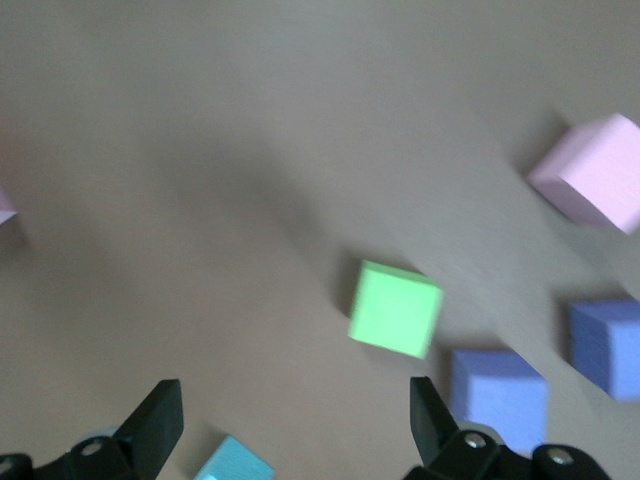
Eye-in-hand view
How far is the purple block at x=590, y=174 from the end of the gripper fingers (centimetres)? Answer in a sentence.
The straight-line distance between the gripper tips and the purple block at x=590, y=174 is 26.4 centimetres.

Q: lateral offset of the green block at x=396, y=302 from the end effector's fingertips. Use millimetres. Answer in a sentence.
The arm's lateral step to align the jaws with the green block at x=396, y=302 is 71 millimetres right.

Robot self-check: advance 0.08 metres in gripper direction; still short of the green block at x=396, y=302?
yes

